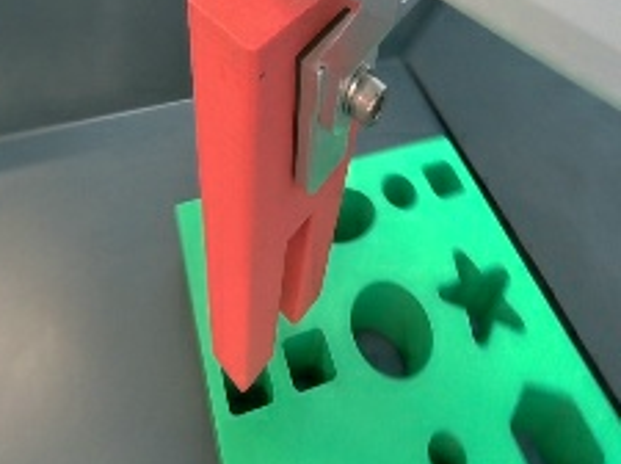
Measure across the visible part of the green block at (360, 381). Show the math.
Physical size ≈ 23.3 cm
Edge pixels: (210, 408), (572, 344)
Size in pixels = √((572 − 210)² + (408 − 344)²) = 368 px
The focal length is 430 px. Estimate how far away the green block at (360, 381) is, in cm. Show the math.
Distance from the camera = focal length × physical size / size in pixels = 430 × 23.3 / 368 = 27.2 cm
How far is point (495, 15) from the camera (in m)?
0.068
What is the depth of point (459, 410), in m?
0.251
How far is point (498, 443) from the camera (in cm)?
24.4
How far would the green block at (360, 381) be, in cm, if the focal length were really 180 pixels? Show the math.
Distance from the camera = focal length × physical size / size in pixels = 180 × 23.3 / 368 = 11.4 cm
